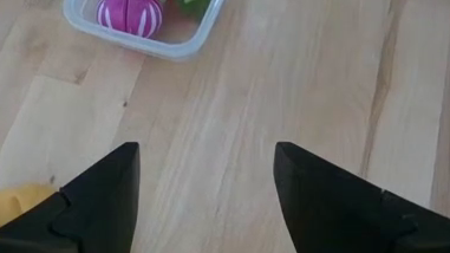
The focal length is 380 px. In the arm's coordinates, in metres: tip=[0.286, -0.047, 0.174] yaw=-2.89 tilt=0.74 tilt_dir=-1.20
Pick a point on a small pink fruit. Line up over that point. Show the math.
Small pink fruit: at (129, 10)
Spot straight below the gripper: (219, 217)
Error right in the image: about -0.062 m
Error up in the image: about 0.151 m
Image right, in the arm's axes = (cos(yaw), sin(yaw)) = (cos(-2.89), sin(-2.89)) = (-0.969, -0.249)
Image up, in the arm's axes = (-sin(yaw), cos(yaw)) = (0.249, -0.969)
Move = error right * image right + error up * image up = -0.062 * (-0.969, -0.249) + 0.151 * (0.249, -0.969) = (0.098, -0.131) m
Target = tip + move = (0.286, -0.047) + (0.098, -0.131) = (0.384, -0.178) m
Length of the move = sqrt(0.098^2 + (-0.131)^2) = 0.164 m
Lined up before the move (within 0.02 m)? 0.164 >= 0.02, so no
